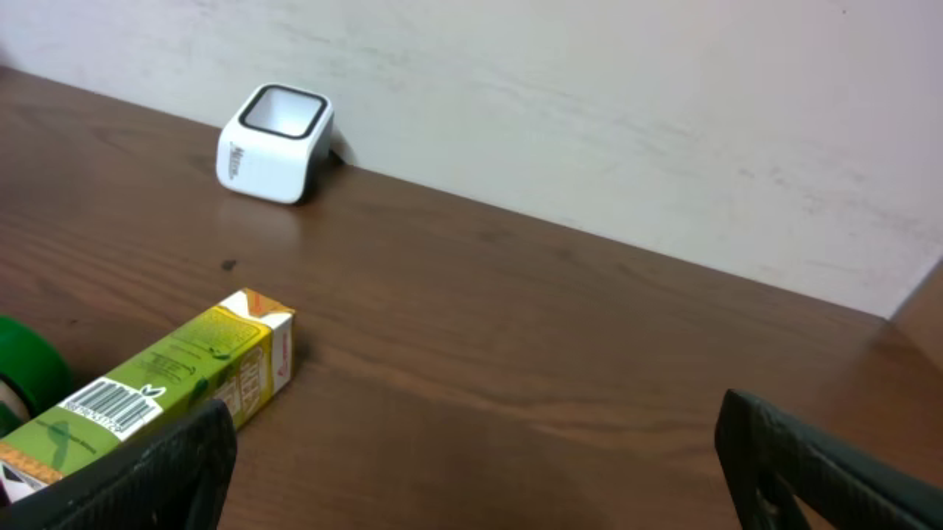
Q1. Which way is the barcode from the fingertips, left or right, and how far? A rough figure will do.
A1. 146 mm left

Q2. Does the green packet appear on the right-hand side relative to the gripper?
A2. no

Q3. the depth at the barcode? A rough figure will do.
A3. 193 mm

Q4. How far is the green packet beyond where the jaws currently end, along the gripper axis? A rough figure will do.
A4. 116 mm

